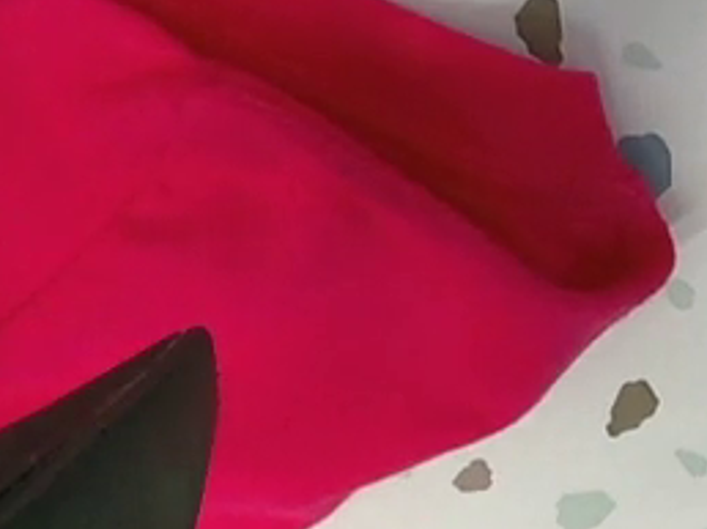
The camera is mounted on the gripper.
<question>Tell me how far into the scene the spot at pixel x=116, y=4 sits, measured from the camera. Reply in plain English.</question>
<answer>Maybe 18.4 cm.</answer>
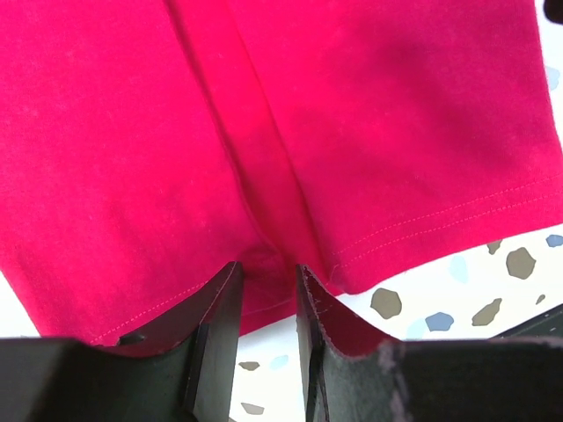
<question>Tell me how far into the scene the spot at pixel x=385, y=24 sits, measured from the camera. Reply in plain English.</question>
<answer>Maybe 13.1 cm.</answer>
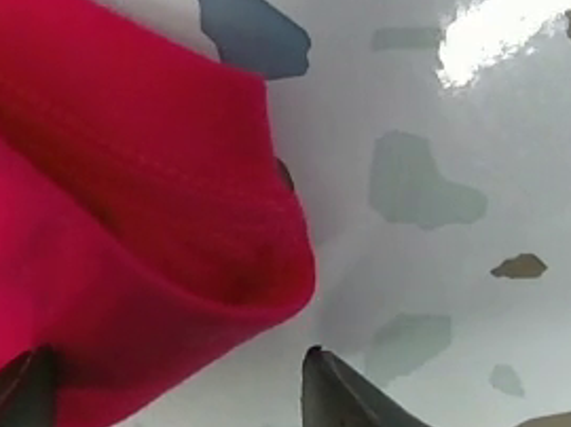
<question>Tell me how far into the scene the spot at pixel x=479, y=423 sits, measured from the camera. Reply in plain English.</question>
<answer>Maybe 16.3 cm.</answer>
